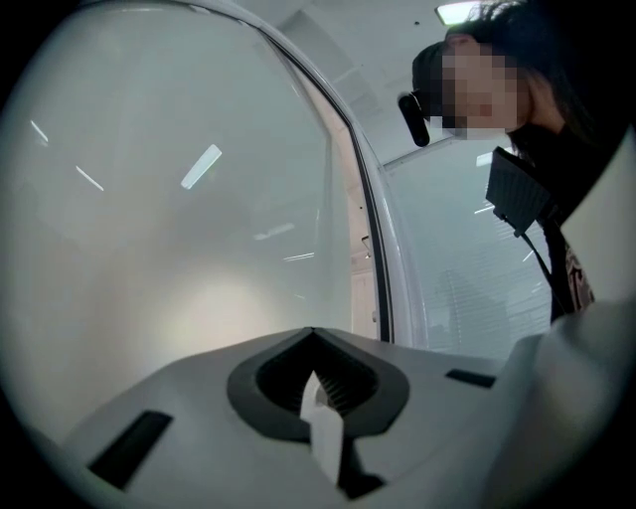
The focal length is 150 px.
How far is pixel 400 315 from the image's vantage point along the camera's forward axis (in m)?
0.285

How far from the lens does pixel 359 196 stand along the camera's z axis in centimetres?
297.9

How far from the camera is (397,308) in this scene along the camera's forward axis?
292 mm

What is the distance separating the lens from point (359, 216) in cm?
344.8

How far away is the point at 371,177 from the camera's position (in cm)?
52.4

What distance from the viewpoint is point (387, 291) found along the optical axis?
1.077 feet

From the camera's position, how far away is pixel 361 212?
3.341m

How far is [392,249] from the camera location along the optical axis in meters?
0.360
